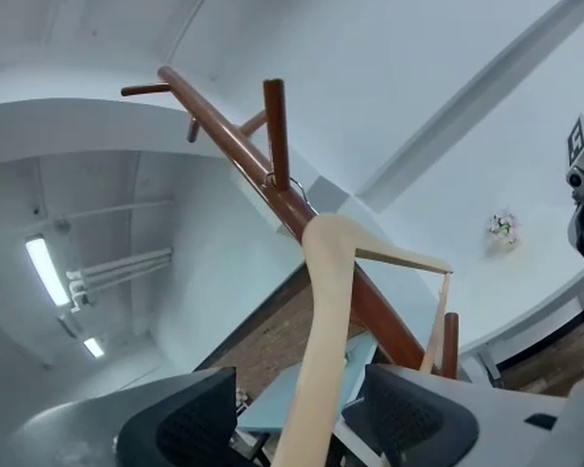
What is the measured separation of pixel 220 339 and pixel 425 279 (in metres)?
2.30

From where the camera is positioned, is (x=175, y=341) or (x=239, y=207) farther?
(x=175, y=341)

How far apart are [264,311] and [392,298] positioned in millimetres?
1267

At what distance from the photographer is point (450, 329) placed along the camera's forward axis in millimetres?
176

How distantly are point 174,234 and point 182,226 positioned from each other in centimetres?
26.6

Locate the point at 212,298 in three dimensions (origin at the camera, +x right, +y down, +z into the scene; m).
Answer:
(-0.899, 0.711, 2.075)

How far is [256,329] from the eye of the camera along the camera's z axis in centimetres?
192.2

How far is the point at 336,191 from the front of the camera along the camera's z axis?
100.9 centimetres

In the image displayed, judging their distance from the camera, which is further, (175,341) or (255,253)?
(175,341)

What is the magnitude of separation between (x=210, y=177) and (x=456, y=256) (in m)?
1.97

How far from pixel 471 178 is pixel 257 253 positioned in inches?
58.34

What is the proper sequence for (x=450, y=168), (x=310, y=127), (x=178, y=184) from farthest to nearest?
(x=178, y=184)
(x=310, y=127)
(x=450, y=168)

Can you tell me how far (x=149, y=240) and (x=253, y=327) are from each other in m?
1.83

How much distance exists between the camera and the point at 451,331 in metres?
0.17

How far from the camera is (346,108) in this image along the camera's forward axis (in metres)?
1.01

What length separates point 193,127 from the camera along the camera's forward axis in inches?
12.75

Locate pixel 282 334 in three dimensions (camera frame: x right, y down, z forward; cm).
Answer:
(-9.4, 94.7, 171.7)

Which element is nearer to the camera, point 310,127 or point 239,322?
point 310,127

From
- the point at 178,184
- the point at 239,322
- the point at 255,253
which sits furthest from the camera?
the point at 178,184

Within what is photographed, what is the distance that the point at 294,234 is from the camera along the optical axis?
19.3 centimetres

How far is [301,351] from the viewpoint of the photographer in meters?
1.62

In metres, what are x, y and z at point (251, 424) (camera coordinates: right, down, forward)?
(-0.290, 1.228, 0.930)

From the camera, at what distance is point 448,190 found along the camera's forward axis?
88.3 centimetres
